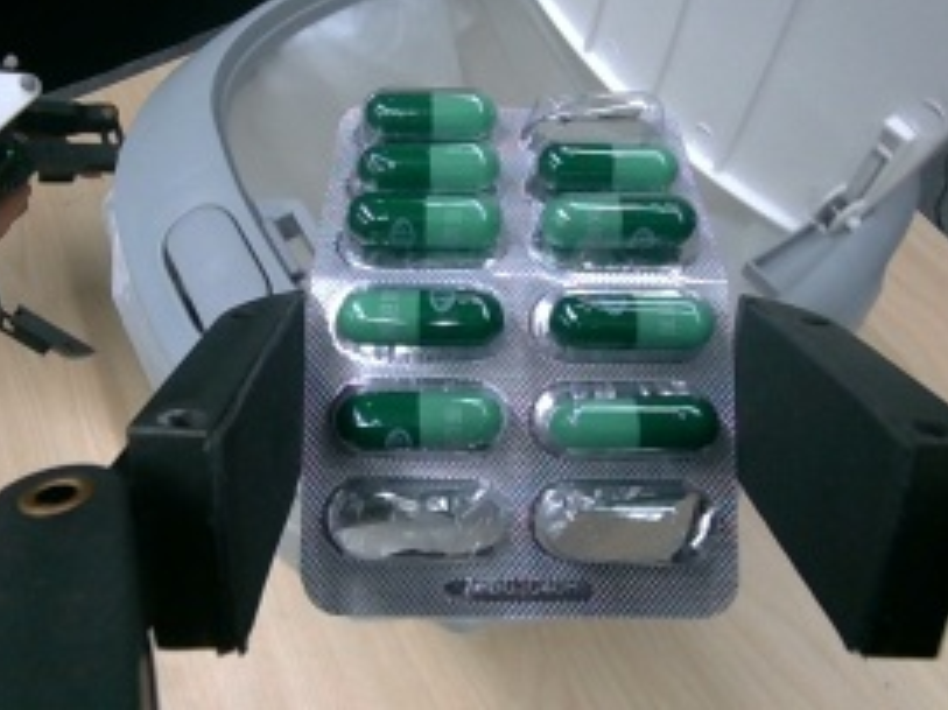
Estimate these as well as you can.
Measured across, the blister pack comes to five centimetres.
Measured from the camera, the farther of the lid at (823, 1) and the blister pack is the lid.
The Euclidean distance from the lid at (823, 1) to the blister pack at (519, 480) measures fifteen centimetres.
